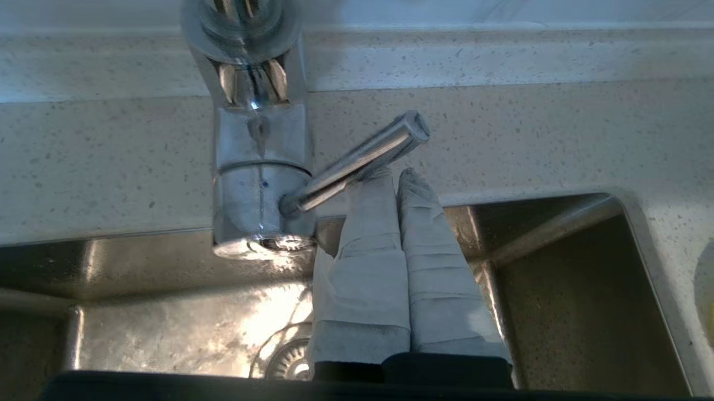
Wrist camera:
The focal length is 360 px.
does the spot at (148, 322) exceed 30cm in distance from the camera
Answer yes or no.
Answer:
Yes
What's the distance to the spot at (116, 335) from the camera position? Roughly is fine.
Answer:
39cm
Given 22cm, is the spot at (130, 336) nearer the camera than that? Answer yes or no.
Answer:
No
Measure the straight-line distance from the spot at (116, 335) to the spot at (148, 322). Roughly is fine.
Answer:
4cm
